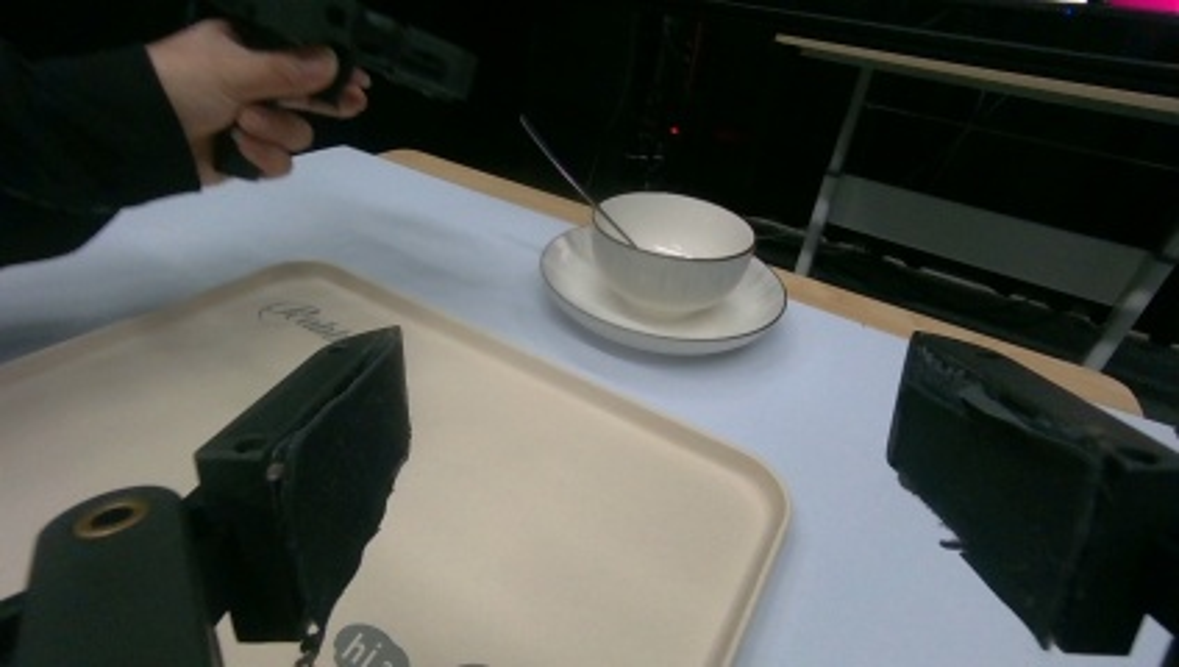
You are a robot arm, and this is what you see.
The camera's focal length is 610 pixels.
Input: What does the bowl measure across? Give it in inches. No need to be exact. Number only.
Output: 4
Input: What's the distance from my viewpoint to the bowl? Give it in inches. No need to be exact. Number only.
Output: 15
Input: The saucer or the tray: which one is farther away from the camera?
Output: saucer
